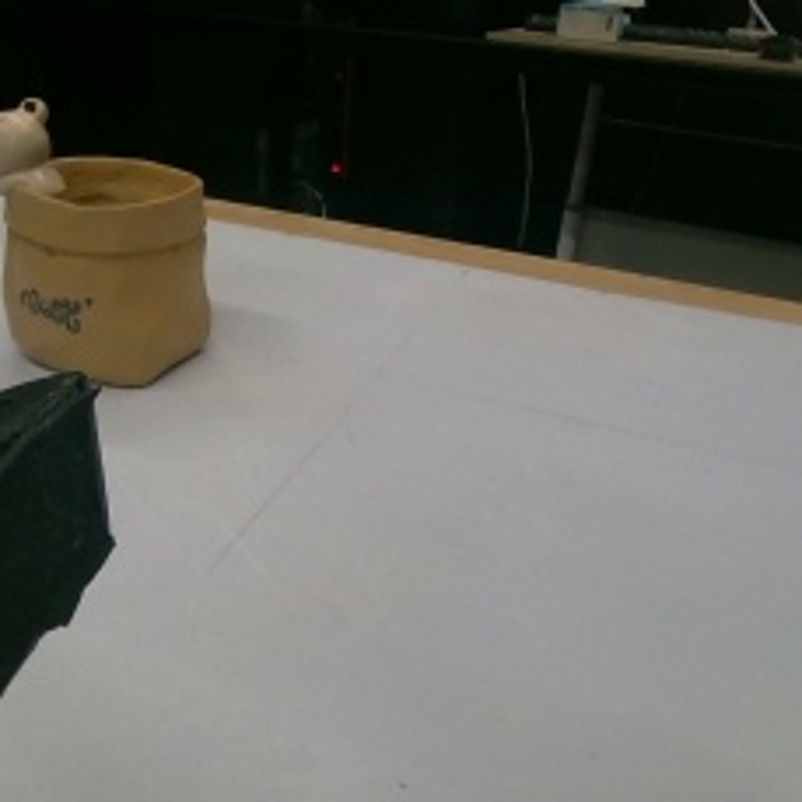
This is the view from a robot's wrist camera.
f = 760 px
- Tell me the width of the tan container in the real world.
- 7.7 centimetres
